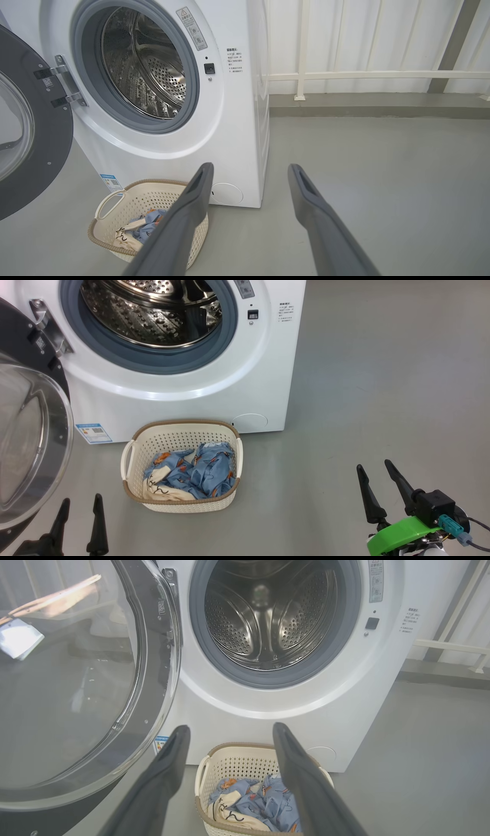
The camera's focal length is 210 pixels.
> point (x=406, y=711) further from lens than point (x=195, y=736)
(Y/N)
Y
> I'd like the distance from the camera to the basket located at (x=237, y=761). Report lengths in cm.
58 cm
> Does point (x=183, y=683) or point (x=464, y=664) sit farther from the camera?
point (x=464, y=664)
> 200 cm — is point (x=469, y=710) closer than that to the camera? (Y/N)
Y
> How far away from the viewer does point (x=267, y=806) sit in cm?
48 cm
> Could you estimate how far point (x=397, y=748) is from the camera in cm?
79 cm
